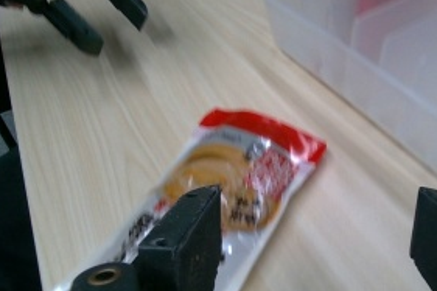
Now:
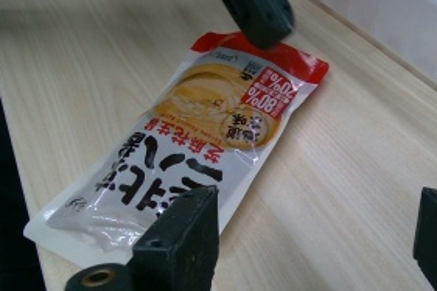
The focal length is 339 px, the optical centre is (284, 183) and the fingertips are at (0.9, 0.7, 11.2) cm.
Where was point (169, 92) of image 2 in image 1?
[176, 170]
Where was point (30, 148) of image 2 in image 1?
[46, 220]
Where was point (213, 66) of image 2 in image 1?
[219, 146]
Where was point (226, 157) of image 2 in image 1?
[229, 240]
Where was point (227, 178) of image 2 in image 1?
[230, 260]
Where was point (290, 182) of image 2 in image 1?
[288, 263]
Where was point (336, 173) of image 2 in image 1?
[332, 252]
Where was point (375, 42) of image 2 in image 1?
[371, 120]
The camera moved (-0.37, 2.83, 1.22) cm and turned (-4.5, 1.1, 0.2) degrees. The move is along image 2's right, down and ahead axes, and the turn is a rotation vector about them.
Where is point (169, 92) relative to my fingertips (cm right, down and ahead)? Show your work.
Match in image 1: (176, 170)
Lens distortion: small
Corrected for the turn = (176, 170) rotated by (4.5, -1.1, -0.2) degrees = (168, 143)
Disparity in y = 143 - 92 = 51 px
Pixels from centre = 143 - 183 = -40 px
Depth = (focal length × move down - pixels from centre × move ahead) / disparity = (339 × 2.83 - (-40) × 1.22) / 51 = (959.37 - (-48.8)) / 51 = 1008.17 / 51 = 19.8 cm
Right of the camera = (x - centre x) × depth / focal length = (169 - 284) × 19.8 / 339 = -6.7 cm
Down from the camera = (y - centre y) × depth / focal length = (92 - 183) × 19.8 / 339 = -5.3 cm
From the fingertips = (right, down, depth) - fingertips = (-6.7, -5.3, 19.8) - (0.9, 0.7, 11.2) = (-7.6, -6.0, 8.6) cm
Would closing now pinch that exact spot? no
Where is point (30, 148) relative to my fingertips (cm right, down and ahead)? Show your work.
Match in image 1: (46, 220)
Lens distortion: small
Corrected for the turn = (46, 220) rotated by (4.5, -1.1, -0.2) degrees = (38, 194)
Disparity in y = 194 - 148 = 46 px
Pixels from centre = 194 - 183 = 11 px
Depth = (focal length × move down - pixels from centre × move ahead) / disparity = (339 × 2.83 - 11 × 1.22) / 46 = (959.37 - 13.42) / 46 = 945.95 / 46 = 20.6 cm
Right of the camera ≈ -15.6 cm
Down from the camera ≈ -2.1 cm
From the fingertips = (right, down, depth) - fingertips = (-15.6, -2.1, 20.6) - (0.9, 0.7, 11.2) = (-16.5, -2.8, 9.4) cm
Would closing now pinch that exact spot? no
